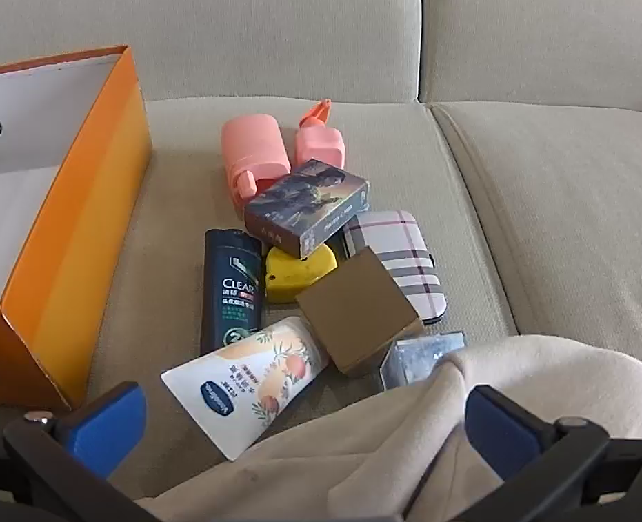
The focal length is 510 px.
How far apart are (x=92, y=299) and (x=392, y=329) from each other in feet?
0.660

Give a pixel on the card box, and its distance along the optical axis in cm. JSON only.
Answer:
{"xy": [306, 207], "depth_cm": 36.5}

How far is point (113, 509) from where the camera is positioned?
5.9 centimetres

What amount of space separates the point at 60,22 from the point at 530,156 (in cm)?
53.7

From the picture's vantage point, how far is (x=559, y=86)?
54.6 centimetres

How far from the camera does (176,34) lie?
1.670 ft

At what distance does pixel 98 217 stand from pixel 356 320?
0.195m

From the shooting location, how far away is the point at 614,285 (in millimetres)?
365

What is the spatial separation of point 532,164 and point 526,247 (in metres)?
0.123

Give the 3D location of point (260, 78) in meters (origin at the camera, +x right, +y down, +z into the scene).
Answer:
(-0.066, -0.201, 0.540)

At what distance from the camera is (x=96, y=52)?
39.2 cm

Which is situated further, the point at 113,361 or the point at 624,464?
the point at 113,361

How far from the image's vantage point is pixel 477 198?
43.3 cm

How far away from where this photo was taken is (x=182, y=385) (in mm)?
245

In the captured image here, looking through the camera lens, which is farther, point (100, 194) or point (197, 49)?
point (197, 49)

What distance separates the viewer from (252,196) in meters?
0.380

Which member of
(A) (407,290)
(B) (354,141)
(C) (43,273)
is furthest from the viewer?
(B) (354,141)

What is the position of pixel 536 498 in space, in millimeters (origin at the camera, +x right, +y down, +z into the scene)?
(31, 34, 63)
